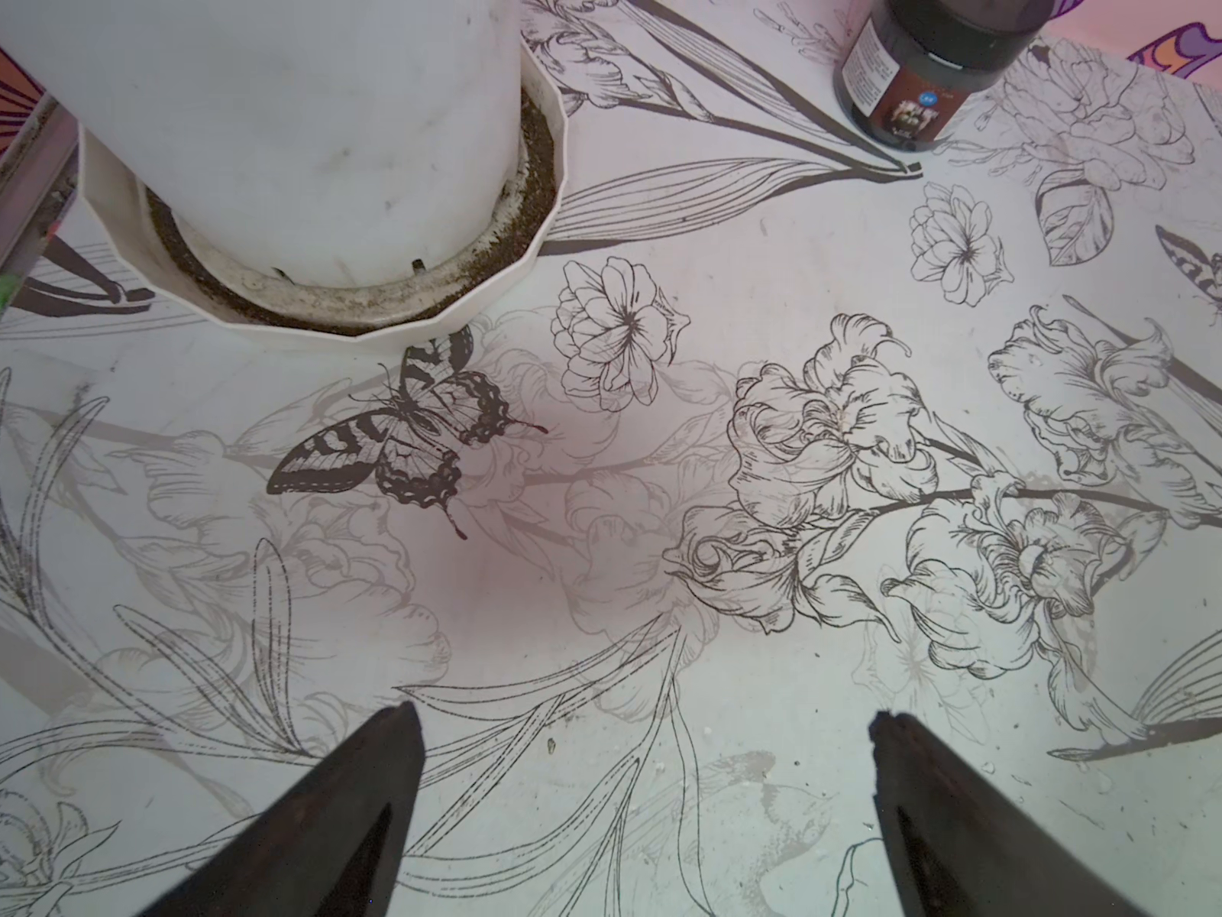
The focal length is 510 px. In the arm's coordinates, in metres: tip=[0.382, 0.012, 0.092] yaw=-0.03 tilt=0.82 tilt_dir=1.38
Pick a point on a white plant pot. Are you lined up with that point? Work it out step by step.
White plant pot: pixel (115, 192)
Going straight down, the gripper lands at: (608, 697)
Offset right in the image: about -0.179 m
Offset up in the image: about 0.156 m
Image right, in the arm's axes = (cos(yaw), sin(yaw)) = (cos(-0.03), sin(-0.03)) = (1.000, -0.030)
Image up, in the arm's axes = (-sin(yaw), cos(yaw)) = (0.030, 1.000)
Move = offset right * image right + offset up * image up = -0.179 * (1.000, -0.030) + 0.156 * (0.030, 1.000) = (-0.174, 0.161) m
Target = tip + move = (0.382, 0.012) + (-0.174, 0.161) = (0.208, 0.173) m
Distance to move = sqrt((-0.174)^2 + 0.161^2) = 0.237 m
Lined up (within 0.02 m)? 0.237 >= 0.02, so no
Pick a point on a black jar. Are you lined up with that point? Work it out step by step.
Black jar: pixel (935, 49)
Going straight down, the gripper lands at: (608, 697)
Offset right in the image: about 0.129 m
Offset up in the image: about 0.242 m
Image right, in the arm's axes = (cos(yaw), sin(yaw)) = (cos(-0.03), sin(-0.03)) = (1.000, -0.030)
Image up, in the arm's axes = (-sin(yaw), cos(yaw)) = (0.030, 1.000)
Move = offset right * image right + offset up * image up = 0.129 * (1.000, -0.030) + 0.242 * (0.030, 1.000) = (0.136, 0.238) m
Target = tip + move = (0.382, 0.012) + (0.136, 0.238) = (0.518, 0.250) m
Distance to move = sqrt(0.136^2 + 0.238^2) = 0.274 m
Lined up (within 0.02 m)? 0.274 >= 0.02, so no
